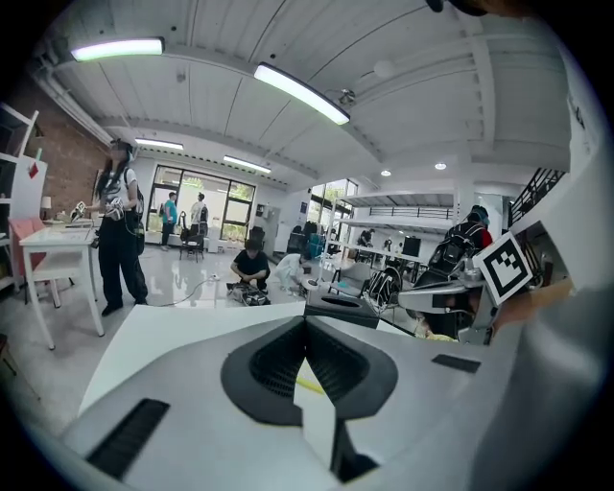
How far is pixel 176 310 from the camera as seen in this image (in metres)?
0.318

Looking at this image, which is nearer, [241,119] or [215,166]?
[241,119]

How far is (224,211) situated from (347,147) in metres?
4.117

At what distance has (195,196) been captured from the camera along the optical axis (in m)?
3.885

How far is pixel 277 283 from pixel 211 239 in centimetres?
289.0

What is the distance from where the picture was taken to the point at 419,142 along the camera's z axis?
173.9 centimetres

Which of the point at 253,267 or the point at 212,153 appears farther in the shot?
the point at 212,153

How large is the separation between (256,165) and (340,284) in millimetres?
3304

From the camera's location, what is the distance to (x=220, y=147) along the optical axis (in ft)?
9.706

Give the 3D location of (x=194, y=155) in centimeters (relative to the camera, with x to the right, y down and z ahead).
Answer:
(-337.4, -277.1, 335.8)

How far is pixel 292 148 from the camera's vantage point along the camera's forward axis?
2.896m

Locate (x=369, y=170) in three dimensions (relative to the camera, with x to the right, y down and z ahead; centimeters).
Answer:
(140.8, -164.7, 276.5)

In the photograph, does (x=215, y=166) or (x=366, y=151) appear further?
(x=215, y=166)

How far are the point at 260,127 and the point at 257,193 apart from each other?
2643 mm

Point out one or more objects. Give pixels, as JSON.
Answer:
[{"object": "knife", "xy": [310, 385]}]

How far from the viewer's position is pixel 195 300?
63.83 inches

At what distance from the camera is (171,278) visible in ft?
6.326

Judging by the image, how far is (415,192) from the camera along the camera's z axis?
5.209 feet
